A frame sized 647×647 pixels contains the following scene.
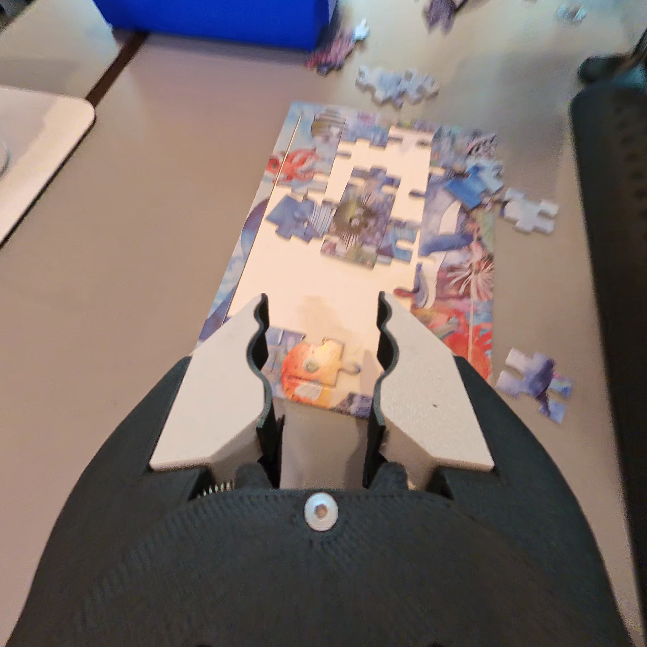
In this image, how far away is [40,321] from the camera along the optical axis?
207 millimetres

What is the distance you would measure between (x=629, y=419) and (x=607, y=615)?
212 millimetres

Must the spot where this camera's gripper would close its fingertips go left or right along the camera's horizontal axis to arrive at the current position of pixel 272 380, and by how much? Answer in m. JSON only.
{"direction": "left", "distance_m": 0.037}

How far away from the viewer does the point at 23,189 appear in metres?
0.247

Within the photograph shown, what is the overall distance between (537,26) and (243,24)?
0.368 m

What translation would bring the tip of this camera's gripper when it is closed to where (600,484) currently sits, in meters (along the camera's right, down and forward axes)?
(0.177, 0.118, 0.022)

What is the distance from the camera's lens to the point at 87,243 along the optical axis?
23.2 centimetres

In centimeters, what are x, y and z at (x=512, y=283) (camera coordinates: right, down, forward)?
(15.5, -3.2, 22.2)

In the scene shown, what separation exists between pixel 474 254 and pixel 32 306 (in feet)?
1.176

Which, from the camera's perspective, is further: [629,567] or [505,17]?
[505,17]

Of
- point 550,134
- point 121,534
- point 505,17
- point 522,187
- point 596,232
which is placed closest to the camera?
point 121,534

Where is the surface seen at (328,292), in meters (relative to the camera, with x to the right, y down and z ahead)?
(0.004, -0.025, 0.218)

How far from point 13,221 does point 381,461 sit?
0.358m

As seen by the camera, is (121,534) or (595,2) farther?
(595,2)

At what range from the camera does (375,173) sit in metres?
0.260

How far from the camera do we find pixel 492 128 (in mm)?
282

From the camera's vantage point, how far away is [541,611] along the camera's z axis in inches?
1.52

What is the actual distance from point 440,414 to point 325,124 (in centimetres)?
31.5

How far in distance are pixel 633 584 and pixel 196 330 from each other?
0.314 meters

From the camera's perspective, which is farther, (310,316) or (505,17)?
(505,17)

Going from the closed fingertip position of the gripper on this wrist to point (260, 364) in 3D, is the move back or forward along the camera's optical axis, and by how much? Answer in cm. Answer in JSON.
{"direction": "back", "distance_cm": 4.3}

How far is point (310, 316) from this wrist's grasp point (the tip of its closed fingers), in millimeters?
61

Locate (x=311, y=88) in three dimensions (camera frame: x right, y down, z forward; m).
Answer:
(-0.014, -0.261, 0.302)

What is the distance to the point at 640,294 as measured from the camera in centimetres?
19.9

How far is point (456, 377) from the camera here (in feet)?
0.271

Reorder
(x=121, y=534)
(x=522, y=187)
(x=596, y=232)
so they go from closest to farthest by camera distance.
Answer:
1. (x=121, y=534)
2. (x=596, y=232)
3. (x=522, y=187)

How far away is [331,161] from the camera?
0.869 ft
